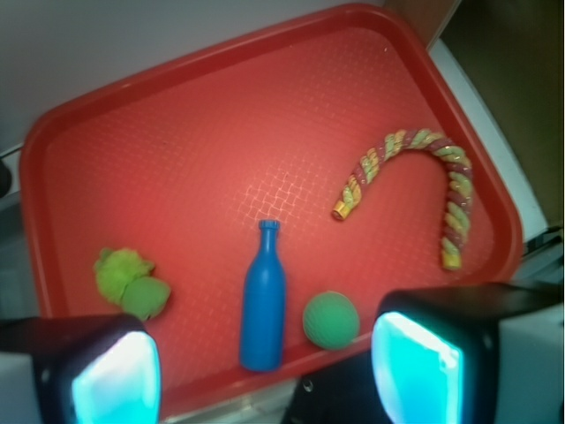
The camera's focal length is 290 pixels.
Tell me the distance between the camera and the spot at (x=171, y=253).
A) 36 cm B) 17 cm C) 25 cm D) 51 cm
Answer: C) 25 cm
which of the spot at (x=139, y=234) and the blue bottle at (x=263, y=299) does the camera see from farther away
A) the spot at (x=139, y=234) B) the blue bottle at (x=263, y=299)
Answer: A) the spot at (x=139, y=234)
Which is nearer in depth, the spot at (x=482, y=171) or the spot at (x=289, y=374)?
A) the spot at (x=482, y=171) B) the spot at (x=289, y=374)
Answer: B) the spot at (x=289, y=374)
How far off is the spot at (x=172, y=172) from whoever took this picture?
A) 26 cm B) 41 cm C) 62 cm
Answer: A) 26 cm
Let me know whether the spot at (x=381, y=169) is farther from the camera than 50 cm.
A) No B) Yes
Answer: A) No
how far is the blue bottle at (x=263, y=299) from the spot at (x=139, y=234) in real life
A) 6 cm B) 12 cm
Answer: B) 12 cm
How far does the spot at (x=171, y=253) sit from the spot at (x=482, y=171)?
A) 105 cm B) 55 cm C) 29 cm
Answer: C) 29 cm
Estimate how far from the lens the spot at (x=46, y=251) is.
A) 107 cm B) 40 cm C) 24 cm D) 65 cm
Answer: C) 24 cm
